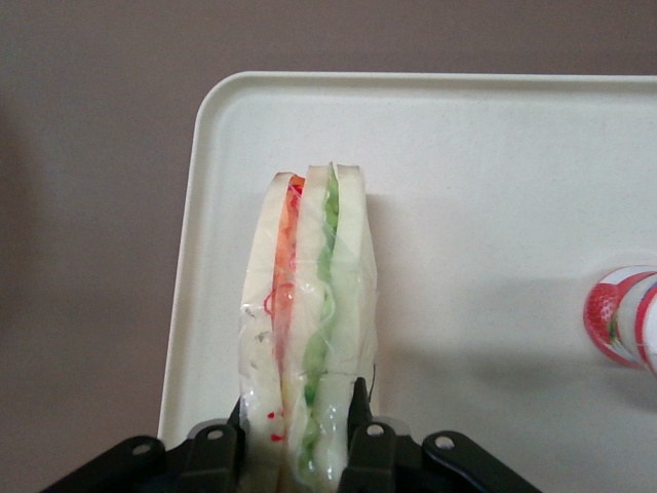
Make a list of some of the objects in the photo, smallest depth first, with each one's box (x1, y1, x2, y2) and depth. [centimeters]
red and white bottle: [584, 266, 657, 376]; 16.4 cm
white plastic tray: [159, 73, 657, 493]; 21.2 cm

